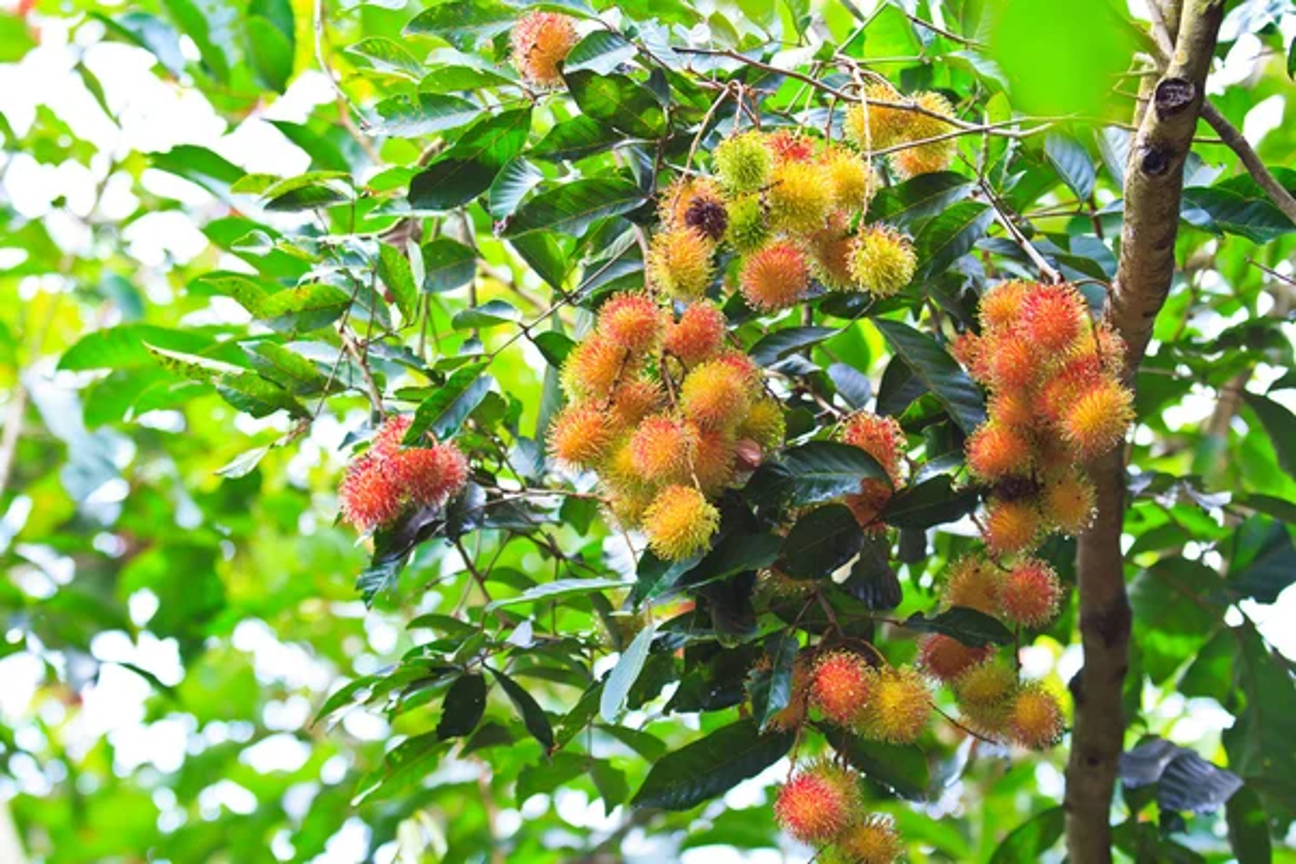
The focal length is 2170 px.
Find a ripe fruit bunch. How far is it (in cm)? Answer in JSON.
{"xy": [1042, 409], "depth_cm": 144.8}
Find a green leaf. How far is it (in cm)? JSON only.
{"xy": [711, 765], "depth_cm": 153.5}
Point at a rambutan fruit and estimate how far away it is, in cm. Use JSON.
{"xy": [817, 802], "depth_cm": 143.1}
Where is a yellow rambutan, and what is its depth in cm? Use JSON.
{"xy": [923, 132], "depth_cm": 157.3}
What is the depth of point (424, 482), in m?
1.527
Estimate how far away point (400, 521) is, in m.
1.558
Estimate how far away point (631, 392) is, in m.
1.479
